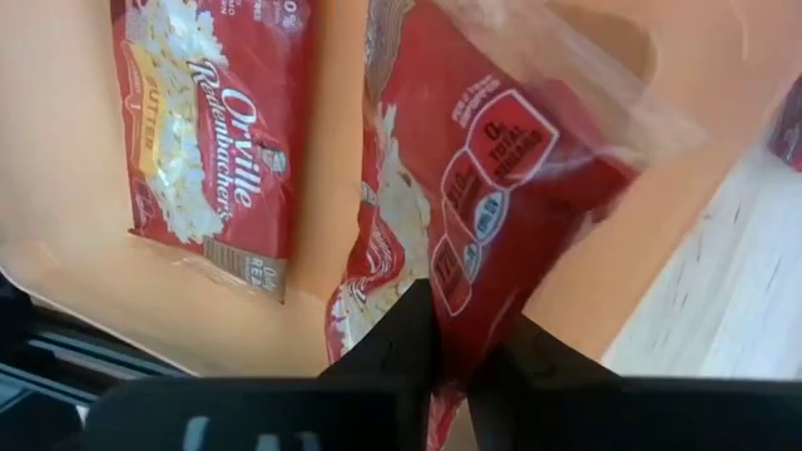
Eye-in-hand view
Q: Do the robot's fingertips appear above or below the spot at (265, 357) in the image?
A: The robot's fingertips appear above the spot at (265, 357) in the image.
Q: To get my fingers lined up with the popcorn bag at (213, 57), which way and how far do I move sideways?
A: About 8.5 cm left, I think.
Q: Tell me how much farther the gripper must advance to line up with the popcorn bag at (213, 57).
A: About 7.3 cm.
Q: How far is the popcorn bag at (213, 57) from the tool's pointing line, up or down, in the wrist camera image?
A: Nudge it 6.3 cm up.
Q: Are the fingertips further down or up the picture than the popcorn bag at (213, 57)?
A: In the picture, the fingertips appear further down.
